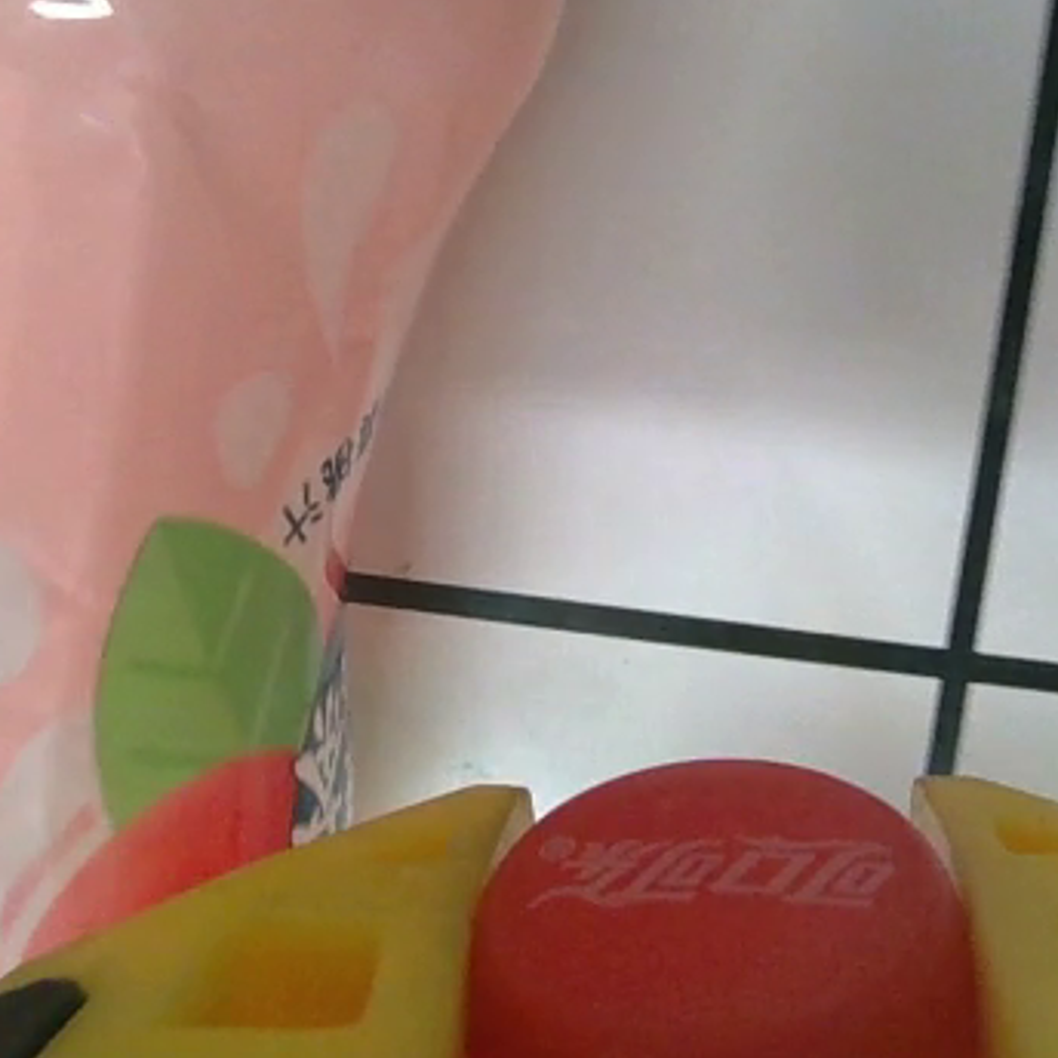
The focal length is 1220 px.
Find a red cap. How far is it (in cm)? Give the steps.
Location: (730, 942)
Endpoints: (475, 942), (967, 942)
Apparent size = 967 - 475 = 492 px
True size: about 3.0 cm
Distance from the camera = focal length * true size / apparent size = 1220 * 3.0 / 492 = 7.4 cm
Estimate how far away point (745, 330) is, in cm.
15.0
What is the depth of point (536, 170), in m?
0.148
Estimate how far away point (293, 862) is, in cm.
7.7
